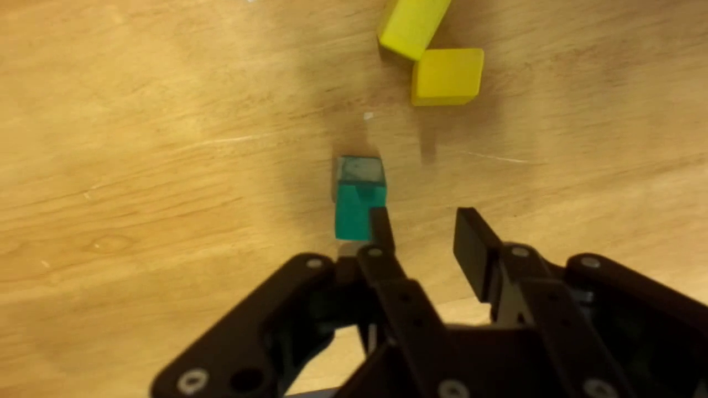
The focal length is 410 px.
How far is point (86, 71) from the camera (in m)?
0.19
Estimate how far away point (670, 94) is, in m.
0.20
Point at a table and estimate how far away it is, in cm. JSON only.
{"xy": [166, 182], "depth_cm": 22.6}
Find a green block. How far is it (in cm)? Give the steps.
Pixel: (357, 194)
Endpoints: (336, 197), (385, 199)
Span in the image = √((385 − 336)² + (199 − 197)²) = 49 px
Real span ≈ 2.3 cm
Depth = focal length × real span / span in the image = 410 × 2.3 / 49 = 19.2 cm
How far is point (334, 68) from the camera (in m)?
0.20
